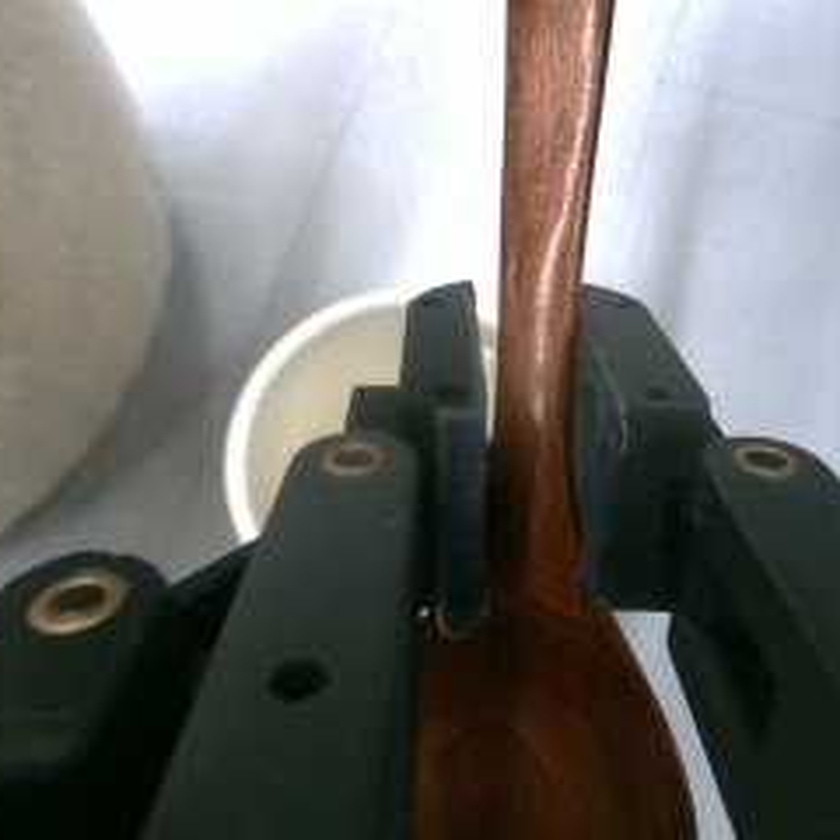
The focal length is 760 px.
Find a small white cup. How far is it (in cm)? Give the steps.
Location: (337, 355)
Edges: (224, 485), (400, 295)
Span in pixels = √((400 - 224)² + (485 - 295)²) = 259 px
Actual span ≈ 4.7 cm
Distance = focal length × actual span / span in pixels = 760 × 4.7 / 259 = 13.8 cm
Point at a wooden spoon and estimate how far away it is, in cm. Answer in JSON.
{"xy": [551, 761], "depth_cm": 9.7}
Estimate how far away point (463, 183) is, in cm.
23.2
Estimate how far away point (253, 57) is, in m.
0.249
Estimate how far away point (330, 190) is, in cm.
23.2
